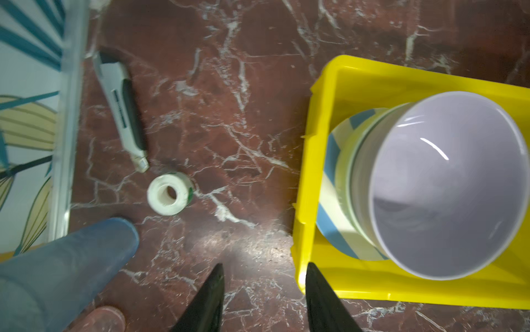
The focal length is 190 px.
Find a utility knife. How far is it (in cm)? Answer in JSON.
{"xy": [111, 70], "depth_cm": 24.6}
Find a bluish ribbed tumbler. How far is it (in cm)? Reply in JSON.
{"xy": [52, 279], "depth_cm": 16.4}
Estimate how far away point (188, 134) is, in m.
0.279
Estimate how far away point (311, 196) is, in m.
0.198
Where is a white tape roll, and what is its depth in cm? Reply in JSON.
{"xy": [166, 205], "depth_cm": 25.8}
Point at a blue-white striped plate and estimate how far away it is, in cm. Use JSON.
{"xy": [335, 227], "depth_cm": 26.6}
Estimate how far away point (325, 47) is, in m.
0.281
